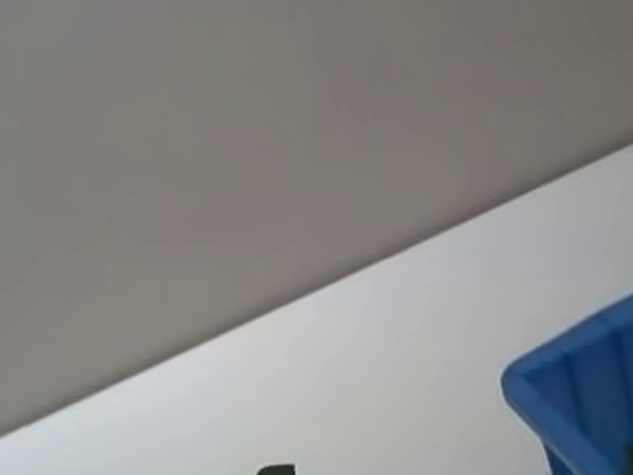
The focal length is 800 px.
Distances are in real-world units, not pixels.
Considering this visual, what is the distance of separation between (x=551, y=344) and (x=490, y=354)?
0.421 feet

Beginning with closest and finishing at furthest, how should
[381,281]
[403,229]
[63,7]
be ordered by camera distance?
[63,7], [381,281], [403,229]

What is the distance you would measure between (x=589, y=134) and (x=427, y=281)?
7.65 inches

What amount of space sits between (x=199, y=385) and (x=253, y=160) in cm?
14.3

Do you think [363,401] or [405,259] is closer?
[363,401]

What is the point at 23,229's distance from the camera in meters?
0.488

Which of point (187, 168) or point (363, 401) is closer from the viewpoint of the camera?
point (363, 401)

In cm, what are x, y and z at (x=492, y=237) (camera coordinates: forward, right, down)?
(53.2, 12.0, 0.0)

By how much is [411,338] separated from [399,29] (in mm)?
205

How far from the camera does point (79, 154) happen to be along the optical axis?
48.4 cm

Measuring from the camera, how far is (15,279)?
1.627 ft

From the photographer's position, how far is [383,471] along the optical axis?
0.378 metres

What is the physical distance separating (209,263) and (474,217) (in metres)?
0.195

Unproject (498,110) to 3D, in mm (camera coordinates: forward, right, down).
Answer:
(562, 131, -92)

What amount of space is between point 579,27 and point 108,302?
37.7 centimetres

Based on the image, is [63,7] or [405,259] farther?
[405,259]

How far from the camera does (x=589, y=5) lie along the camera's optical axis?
558 mm

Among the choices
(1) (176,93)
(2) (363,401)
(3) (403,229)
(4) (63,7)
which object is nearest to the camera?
(2) (363,401)

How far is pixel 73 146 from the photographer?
48.2 centimetres

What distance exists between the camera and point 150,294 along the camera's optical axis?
524 mm

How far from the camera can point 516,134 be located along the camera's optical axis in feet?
1.880

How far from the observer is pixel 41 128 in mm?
474

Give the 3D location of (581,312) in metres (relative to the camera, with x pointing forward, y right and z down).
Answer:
(0.434, 0.148, 0.042)
